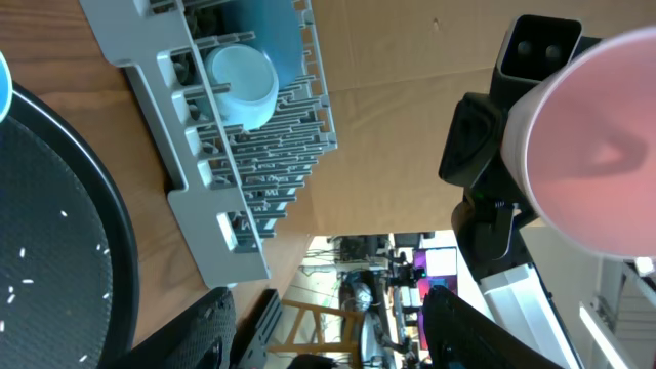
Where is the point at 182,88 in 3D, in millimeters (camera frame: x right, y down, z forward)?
(-156, -102, 351)

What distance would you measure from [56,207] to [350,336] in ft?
7.37

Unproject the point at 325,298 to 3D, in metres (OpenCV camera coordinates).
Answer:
(-0.054, 1.201, 3.514)

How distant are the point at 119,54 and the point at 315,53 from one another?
1.638ft

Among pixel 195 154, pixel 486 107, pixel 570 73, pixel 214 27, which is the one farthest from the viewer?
pixel 214 27

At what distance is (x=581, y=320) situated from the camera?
12.748ft

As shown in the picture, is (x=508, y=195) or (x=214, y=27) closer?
(x=508, y=195)

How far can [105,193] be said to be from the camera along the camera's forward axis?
1.028ft

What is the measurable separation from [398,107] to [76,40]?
0.65m

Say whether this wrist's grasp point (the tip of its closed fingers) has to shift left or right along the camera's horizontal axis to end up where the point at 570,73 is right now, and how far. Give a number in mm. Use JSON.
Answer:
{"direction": "right", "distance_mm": 81}

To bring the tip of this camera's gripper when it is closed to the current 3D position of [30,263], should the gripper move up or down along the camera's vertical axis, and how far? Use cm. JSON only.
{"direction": "down", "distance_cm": 2.9}

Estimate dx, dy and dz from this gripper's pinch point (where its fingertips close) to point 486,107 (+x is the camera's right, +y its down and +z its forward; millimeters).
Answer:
(102, -84, 120)

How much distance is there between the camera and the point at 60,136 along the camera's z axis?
27.8 centimetres

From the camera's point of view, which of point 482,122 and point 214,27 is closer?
point 482,122

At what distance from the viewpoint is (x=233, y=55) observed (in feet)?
1.42

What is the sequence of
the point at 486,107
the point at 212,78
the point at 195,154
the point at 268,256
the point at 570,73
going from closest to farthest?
the point at 570,73 → the point at 486,107 → the point at 195,154 → the point at 212,78 → the point at 268,256

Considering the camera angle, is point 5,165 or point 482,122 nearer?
point 482,122

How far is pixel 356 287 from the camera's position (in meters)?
3.48

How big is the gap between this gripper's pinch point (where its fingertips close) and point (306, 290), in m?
3.14

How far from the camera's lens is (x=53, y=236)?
0.28 metres

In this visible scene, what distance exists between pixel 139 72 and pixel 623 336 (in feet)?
17.04

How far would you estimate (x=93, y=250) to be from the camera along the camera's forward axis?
1.022 ft

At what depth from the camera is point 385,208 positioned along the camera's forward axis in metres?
0.92

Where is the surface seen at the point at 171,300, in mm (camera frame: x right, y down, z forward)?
(-197, 143, 410)

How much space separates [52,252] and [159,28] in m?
0.22

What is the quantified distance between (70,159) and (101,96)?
8.0cm

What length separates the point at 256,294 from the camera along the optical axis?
0.61 metres
